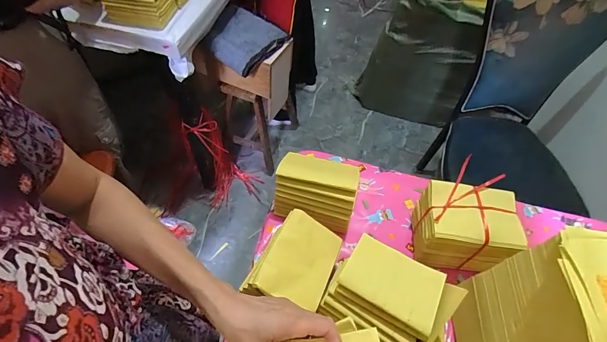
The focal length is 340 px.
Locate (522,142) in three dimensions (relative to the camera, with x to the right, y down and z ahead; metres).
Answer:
(0.823, -0.106, 1.283)

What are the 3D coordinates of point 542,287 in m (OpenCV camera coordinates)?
(0.297, 0.145, 0.426)

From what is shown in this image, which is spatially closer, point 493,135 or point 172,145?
point 493,135

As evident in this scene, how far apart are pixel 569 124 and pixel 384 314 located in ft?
5.06

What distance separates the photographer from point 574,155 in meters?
1.61

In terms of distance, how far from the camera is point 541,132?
5.237 ft

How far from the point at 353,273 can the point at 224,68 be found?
1.01 m

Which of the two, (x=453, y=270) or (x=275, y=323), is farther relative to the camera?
(x=453, y=270)

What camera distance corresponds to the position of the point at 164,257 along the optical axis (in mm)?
376

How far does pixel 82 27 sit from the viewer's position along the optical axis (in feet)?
3.22

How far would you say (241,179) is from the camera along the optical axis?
5.420 ft

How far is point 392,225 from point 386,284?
210mm

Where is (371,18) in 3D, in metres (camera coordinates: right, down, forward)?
(0.501, -1.134, 2.508)

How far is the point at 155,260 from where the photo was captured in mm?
377

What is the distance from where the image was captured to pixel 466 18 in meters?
1.32

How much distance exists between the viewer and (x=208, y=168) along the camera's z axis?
54.73 inches

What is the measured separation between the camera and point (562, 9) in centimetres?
101.7

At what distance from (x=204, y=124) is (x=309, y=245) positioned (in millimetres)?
807

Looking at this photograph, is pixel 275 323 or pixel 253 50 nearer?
pixel 275 323

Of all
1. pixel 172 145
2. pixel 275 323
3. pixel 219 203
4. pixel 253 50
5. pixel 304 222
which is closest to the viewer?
pixel 275 323

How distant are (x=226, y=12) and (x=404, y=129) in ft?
3.50

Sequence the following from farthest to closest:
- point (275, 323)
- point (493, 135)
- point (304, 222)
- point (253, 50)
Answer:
point (493, 135) → point (253, 50) → point (304, 222) → point (275, 323)

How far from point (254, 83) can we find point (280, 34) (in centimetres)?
20.9
